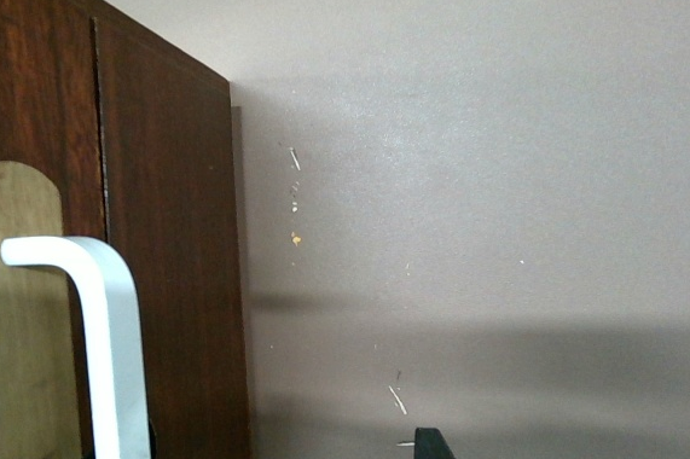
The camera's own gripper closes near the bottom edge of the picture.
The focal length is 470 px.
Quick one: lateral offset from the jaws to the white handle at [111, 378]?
left by 3.8 cm
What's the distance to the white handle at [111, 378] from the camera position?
11.5 cm
